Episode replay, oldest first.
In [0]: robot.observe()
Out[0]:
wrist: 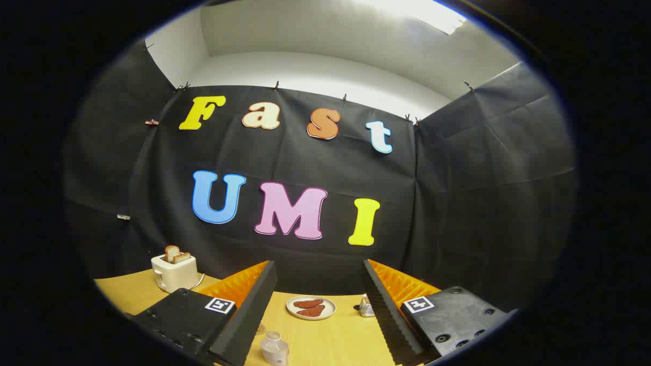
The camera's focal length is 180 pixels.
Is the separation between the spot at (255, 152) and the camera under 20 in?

No

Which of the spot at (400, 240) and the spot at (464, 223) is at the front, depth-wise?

spot at (464, 223)

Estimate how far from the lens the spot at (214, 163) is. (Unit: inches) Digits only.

32.3

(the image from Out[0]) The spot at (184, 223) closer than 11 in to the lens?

No

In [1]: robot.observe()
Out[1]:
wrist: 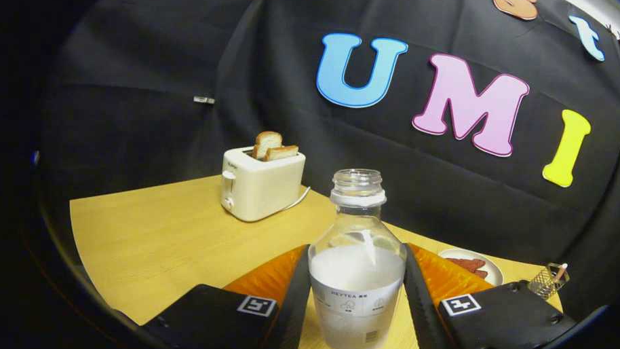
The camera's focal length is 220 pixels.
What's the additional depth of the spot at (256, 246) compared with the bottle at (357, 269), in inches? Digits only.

12.5

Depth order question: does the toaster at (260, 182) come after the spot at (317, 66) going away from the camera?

No

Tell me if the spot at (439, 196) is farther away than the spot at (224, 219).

Yes

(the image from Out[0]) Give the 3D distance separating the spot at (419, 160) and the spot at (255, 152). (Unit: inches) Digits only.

39.5

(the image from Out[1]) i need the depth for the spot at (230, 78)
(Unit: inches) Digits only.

39.7

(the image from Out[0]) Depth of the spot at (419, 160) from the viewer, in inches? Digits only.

40.9

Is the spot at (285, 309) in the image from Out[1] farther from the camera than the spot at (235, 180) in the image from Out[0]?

No

